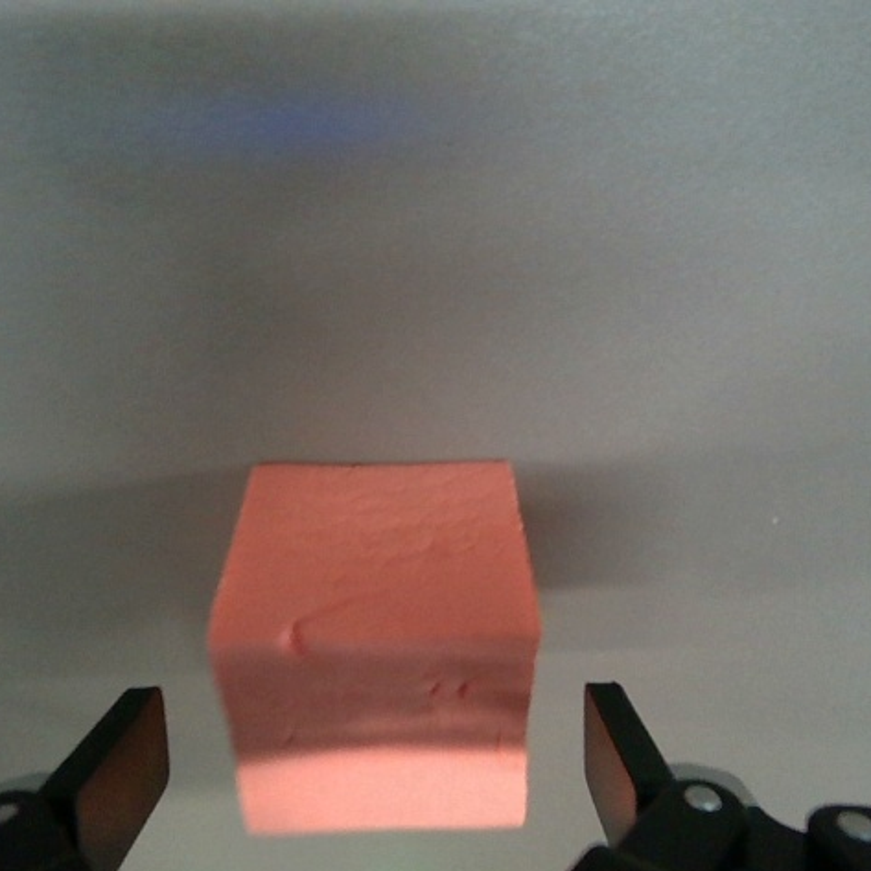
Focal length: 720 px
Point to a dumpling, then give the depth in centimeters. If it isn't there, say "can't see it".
can't see it
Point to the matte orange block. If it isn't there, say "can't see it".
column 382, row 645
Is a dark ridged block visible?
Nope
